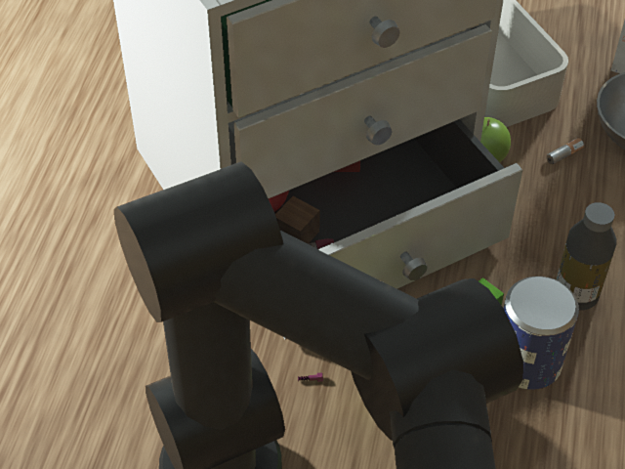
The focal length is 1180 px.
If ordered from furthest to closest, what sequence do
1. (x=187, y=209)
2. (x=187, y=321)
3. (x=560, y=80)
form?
1. (x=560, y=80)
2. (x=187, y=321)
3. (x=187, y=209)

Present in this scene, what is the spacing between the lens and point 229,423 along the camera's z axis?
105.3 cm

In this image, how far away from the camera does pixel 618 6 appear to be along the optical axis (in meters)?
1.67

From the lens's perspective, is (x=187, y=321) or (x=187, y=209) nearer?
(x=187, y=209)

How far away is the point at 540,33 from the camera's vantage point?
1.53 m

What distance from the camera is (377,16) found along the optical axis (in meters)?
1.13

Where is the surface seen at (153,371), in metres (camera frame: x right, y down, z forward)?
(-0.173, 0.150, 1.278)

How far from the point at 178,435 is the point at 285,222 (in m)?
0.37

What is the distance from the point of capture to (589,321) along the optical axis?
132.3cm

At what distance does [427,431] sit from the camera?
2.715ft

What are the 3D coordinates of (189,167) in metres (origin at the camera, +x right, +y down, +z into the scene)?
(-0.135, -0.074, 1.292)

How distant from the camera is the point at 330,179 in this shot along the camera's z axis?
4.719 ft

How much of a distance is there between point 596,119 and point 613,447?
1.575ft

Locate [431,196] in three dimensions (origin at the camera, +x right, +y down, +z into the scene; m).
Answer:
(0.143, -0.045, 1.421)

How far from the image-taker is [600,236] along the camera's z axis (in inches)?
49.19

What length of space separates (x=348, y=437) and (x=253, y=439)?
0.18 meters

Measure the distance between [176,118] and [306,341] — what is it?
46.1 cm

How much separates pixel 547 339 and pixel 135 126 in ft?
1.90

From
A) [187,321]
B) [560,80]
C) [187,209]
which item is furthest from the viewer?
[560,80]

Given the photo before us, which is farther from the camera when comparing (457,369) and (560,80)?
(560,80)

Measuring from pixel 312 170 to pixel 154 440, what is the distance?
1.076 feet

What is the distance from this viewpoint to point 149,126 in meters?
1.39
